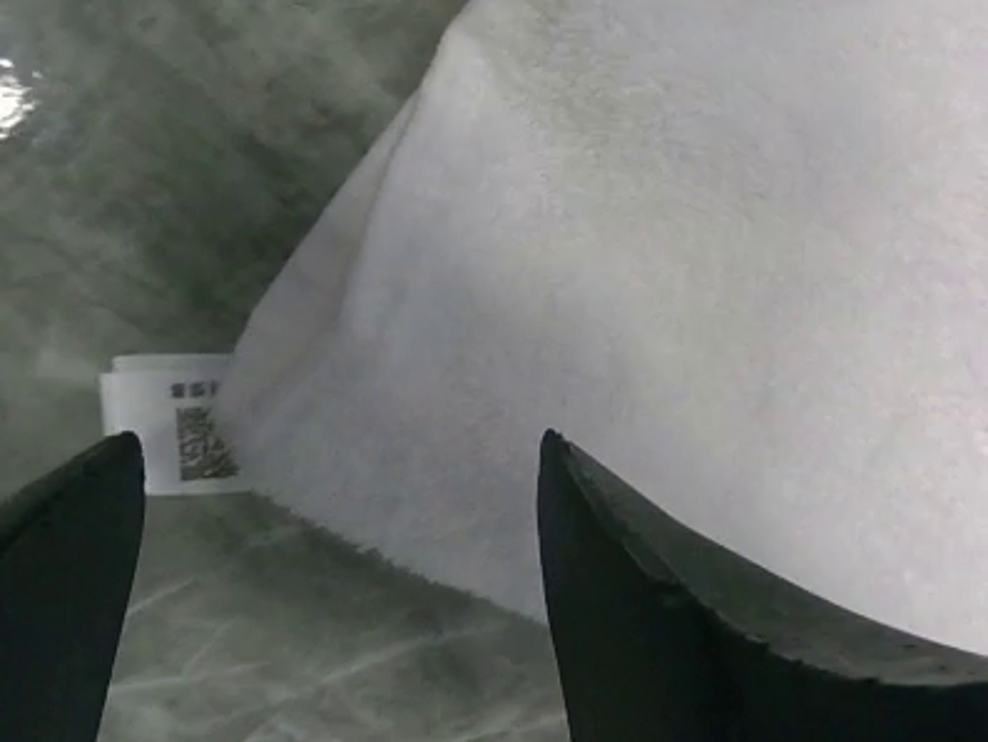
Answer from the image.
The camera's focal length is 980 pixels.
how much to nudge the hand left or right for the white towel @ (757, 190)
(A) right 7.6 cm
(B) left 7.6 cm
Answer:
(A)
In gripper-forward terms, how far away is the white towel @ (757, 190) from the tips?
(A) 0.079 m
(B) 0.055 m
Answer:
(B)
